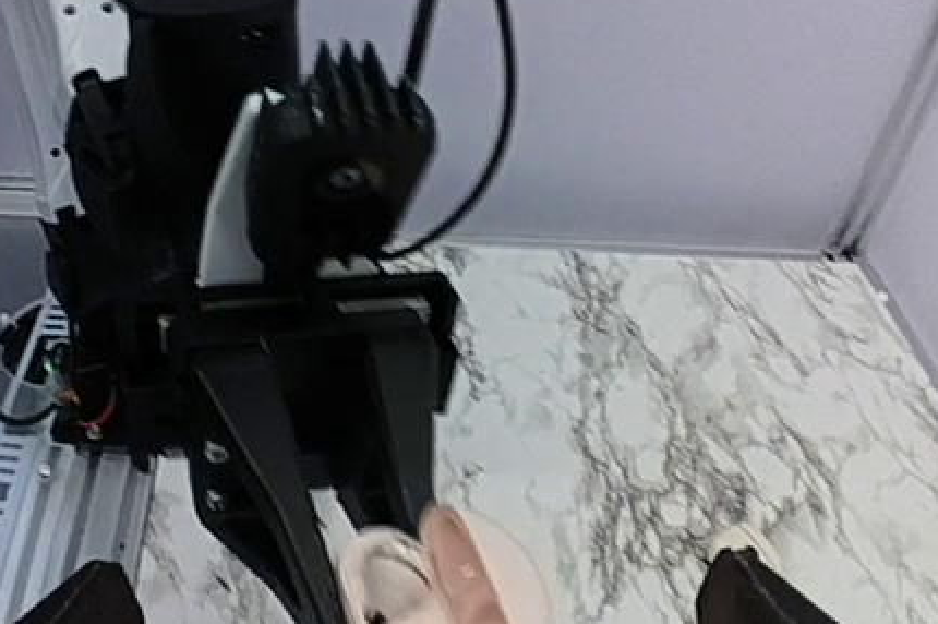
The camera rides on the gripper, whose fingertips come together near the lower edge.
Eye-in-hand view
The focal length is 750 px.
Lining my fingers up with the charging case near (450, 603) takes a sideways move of 0.7 cm right.
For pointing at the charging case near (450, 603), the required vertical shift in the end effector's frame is down.
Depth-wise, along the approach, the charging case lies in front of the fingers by 3.6 cm.
